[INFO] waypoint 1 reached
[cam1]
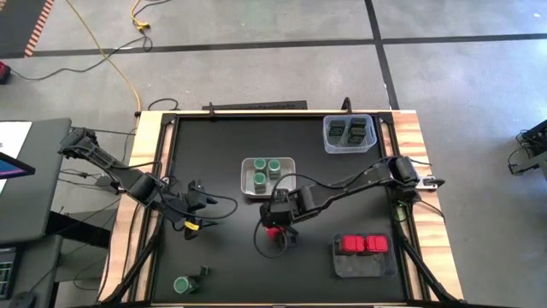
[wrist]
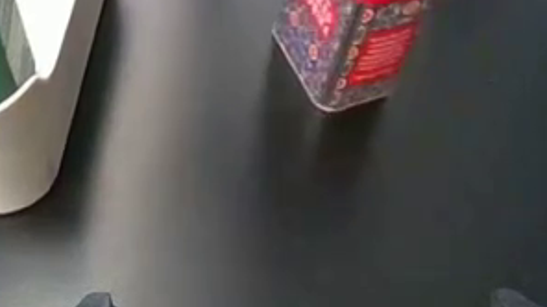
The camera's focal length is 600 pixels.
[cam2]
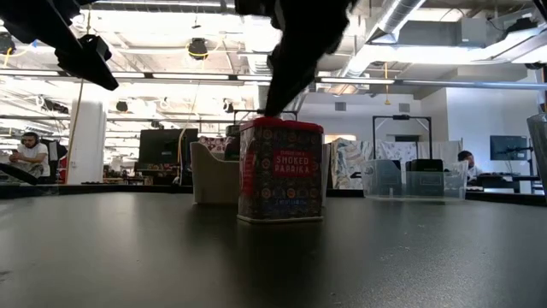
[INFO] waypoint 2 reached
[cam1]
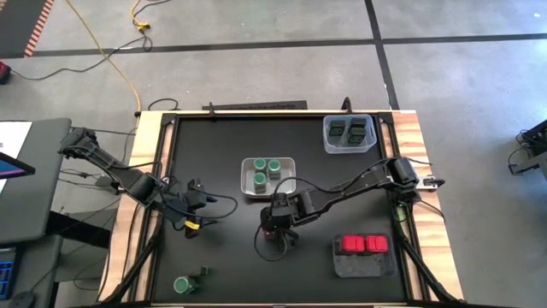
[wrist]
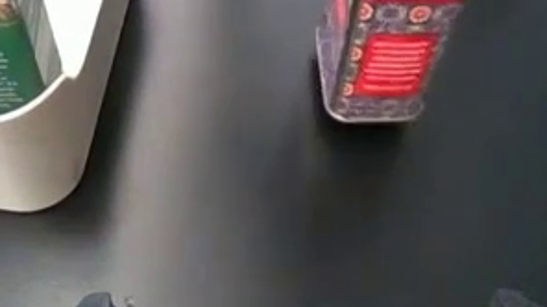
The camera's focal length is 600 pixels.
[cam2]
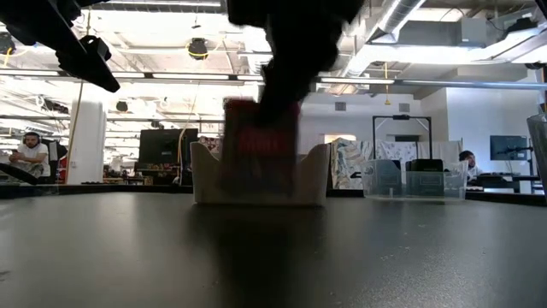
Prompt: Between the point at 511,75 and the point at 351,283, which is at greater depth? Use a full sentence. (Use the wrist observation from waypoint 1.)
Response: Seen from the camera, of the point at 511,75 and the point at 351,283 the further one is the point at 511,75.

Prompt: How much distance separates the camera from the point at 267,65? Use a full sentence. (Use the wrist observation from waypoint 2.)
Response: The camera depth at the point at 267,65 is 327 mm.

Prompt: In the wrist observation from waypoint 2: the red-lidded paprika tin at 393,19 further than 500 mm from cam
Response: no

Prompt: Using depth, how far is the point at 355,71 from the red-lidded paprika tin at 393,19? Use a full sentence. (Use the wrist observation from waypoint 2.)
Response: The real-world distance between the point at 355,71 and the red-lidded paprika tin at 393,19 is approximately 30 mm.

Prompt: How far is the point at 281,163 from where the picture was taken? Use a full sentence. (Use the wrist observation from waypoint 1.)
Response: From the look of it, the point at 281,163 is 298 mm from the camera.

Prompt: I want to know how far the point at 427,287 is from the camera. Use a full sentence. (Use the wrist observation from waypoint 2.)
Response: In camera coordinates, the point at 427,287 has a depth of 271 mm.

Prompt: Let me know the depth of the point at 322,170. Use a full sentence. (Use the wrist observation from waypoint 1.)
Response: The estimated depth of the point at 322,170 from the camera is 299 mm.

